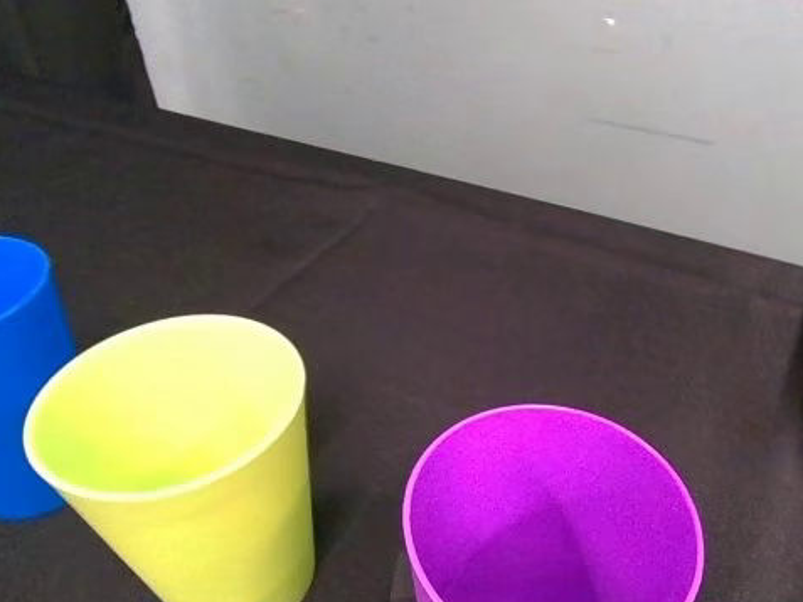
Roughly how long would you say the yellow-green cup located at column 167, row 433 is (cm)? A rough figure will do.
9 centimeters
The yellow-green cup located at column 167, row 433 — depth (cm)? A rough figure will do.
20 centimeters
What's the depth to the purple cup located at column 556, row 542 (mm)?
171 millimeters
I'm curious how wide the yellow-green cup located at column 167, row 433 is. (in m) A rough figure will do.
0.06 meters
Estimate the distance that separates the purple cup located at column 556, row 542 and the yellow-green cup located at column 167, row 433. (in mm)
118 millimeters
